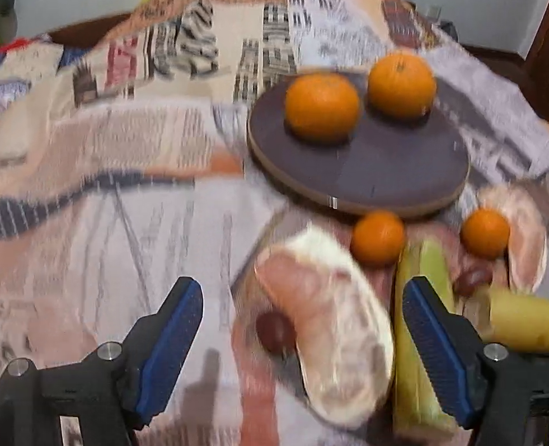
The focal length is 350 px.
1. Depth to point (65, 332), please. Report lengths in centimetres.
17.3
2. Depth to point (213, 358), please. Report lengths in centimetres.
16.8
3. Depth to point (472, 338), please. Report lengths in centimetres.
7.7
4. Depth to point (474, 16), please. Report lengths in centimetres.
153.5
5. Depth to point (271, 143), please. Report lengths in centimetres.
26.8
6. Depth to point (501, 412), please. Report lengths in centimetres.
5.1
